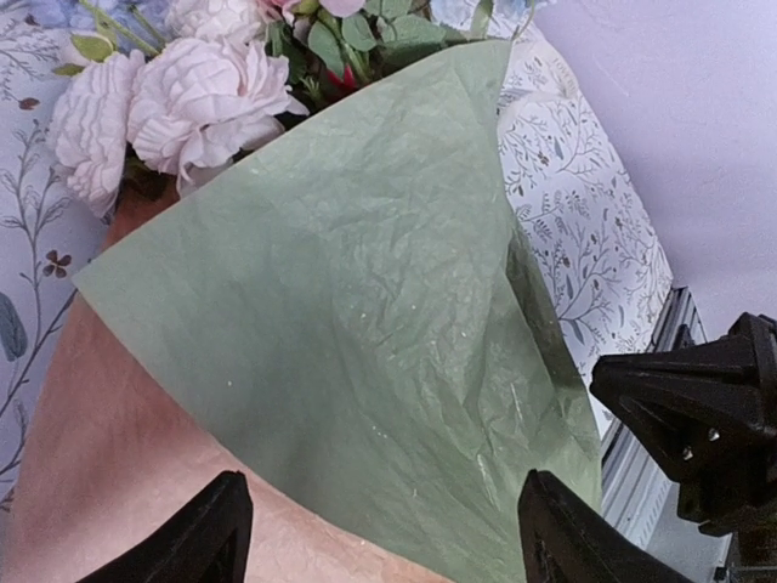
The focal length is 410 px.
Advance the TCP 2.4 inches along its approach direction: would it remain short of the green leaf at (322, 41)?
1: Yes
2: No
1
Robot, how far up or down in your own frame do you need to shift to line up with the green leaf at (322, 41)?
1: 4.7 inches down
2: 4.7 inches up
2
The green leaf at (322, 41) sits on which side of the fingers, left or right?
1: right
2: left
2
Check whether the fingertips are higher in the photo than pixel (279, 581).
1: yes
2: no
1
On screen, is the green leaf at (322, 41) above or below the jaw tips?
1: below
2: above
2
